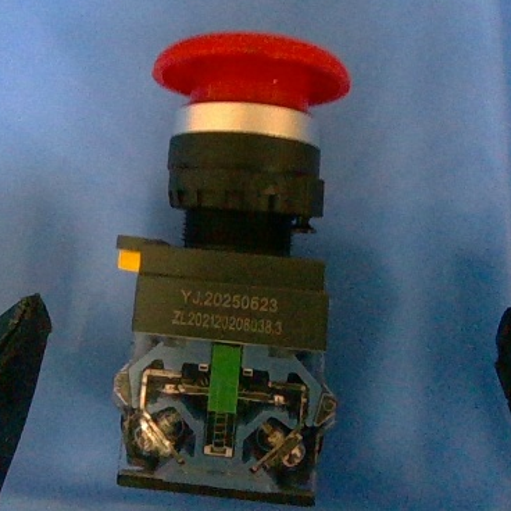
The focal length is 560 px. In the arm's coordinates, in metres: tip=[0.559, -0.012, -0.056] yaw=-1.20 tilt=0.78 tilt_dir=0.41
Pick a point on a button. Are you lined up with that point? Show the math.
Button: at (229, 263)
Spot straight below the gripper: (260, 302)
Error right in the image ≈ -0.006 m
Error up in the image ≈ 0.006 m
Image right, in the arm's axes = (cos(yaw), sin(yaw)) = (cos(-1.20), sin(-1.20)) = (0.362, -0.932)
Image up, in the arm's axes = (-sin(yaw), cos(yaw)) = (0.932, 0.362)
Move = error right × image right + error up × image up = -0.006 × (0.362, -0.932) + 0.006 × (0.932, 0.362) = (0.003, 0.008) m
New position = tip + move = (0.559, -0.012) + (0.003, 0.008) = (0.562, -0.004) m
Distance to move = √(0.003² + 0.008²) = 0.009 m
Lined up (within 0.02 m)? 0.009 < 0.02, so yes
